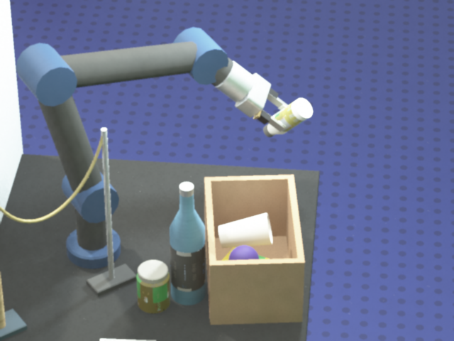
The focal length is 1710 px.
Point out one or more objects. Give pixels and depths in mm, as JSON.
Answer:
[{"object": "bottle", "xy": [290, 116], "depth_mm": 3925}, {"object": "jar", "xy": [153, 286], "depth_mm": 3677}]

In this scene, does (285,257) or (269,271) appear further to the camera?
(285,257)

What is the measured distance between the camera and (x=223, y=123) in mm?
5418

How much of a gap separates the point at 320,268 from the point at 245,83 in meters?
1.113

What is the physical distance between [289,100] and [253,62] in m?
0.242

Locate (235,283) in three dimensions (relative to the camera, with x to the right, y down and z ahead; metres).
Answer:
(0.019, 0.240, 3.635)

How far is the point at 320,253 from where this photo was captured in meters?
4.919

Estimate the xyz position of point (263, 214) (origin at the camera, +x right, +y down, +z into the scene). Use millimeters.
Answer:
(80, 96, 3766)

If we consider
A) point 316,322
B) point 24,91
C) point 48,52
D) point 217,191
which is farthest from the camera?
point 24,91

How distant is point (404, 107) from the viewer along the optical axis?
216.01 inches

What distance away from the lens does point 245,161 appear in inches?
207.11

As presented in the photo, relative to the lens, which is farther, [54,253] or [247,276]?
[54,253]

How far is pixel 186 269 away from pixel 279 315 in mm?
225

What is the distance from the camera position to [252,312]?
368.7 centimetres

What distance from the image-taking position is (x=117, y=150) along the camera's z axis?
17.405 feet

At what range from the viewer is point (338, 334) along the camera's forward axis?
465.0 cm

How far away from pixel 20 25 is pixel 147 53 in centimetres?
222.1

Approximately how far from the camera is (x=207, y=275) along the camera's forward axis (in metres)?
3.812
